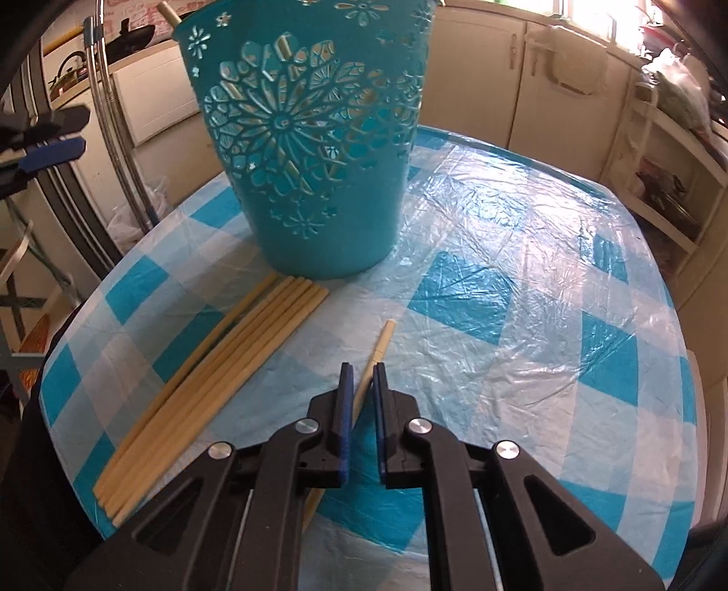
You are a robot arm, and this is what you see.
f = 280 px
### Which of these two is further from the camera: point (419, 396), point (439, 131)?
point (439, 131)

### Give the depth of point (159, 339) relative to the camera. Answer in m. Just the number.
0.143

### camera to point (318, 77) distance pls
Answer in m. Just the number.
0.073

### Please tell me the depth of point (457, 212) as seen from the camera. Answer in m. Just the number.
0.210

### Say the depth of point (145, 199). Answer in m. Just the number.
0.445

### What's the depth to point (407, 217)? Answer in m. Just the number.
0.206

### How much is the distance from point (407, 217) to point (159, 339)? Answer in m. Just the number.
0.198

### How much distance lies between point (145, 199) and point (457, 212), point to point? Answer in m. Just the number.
0.628

